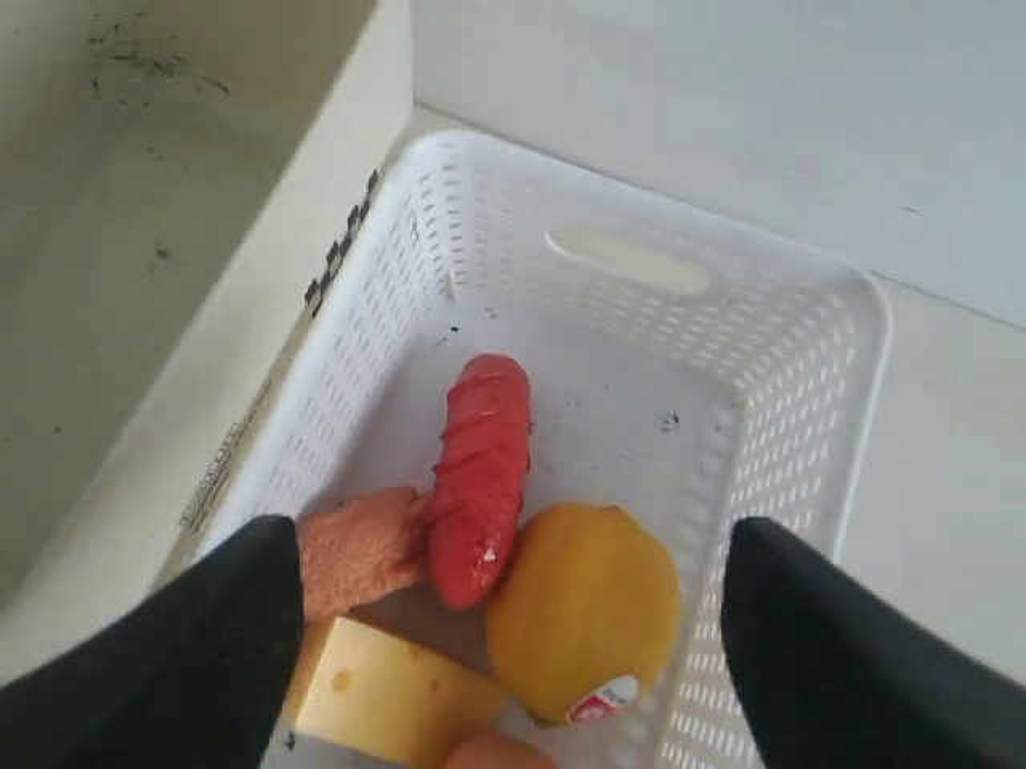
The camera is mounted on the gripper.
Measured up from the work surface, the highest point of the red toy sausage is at 0.05 meters.
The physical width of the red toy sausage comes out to 0.03 meters.
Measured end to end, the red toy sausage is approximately 0.09 meters.
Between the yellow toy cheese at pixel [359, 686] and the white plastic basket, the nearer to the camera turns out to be the yellow toy cheese.
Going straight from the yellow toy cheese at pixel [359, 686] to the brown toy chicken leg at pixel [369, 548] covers 0.04 meters.
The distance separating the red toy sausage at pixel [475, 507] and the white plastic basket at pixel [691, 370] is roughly 0.11 meters.
